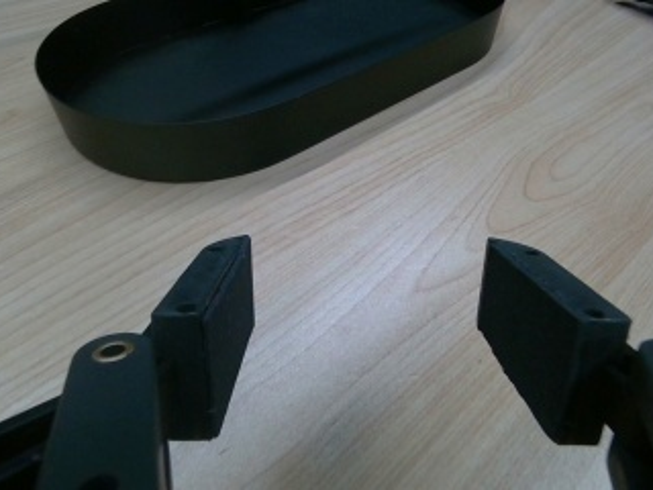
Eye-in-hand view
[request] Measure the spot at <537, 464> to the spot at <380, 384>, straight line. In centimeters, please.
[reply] 4.8 centimetres
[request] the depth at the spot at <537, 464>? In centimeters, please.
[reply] 12.3 centimetres
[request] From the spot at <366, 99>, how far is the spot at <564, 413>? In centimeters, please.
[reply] 18.5 centimetres
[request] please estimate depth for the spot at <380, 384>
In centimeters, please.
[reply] 13.9 centimetres
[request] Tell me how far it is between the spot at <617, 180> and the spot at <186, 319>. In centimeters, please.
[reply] 21.2 centimetres
